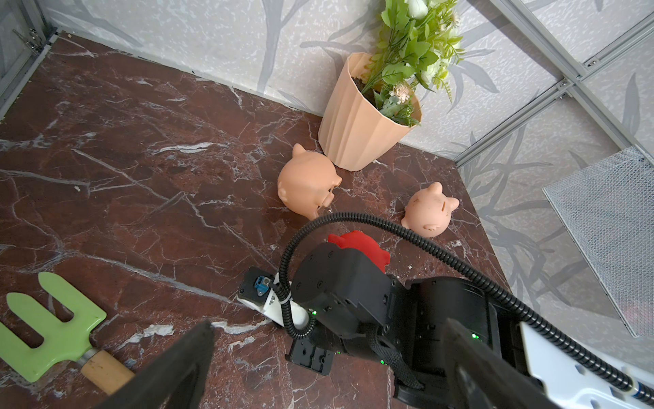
the peach-tan piggy bank at (307,181) horizontal offset from tool tip (cm; count right as positive):
-3.0
lateral correction for the flowerpot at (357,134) (cm; count right as positive):
+6.7
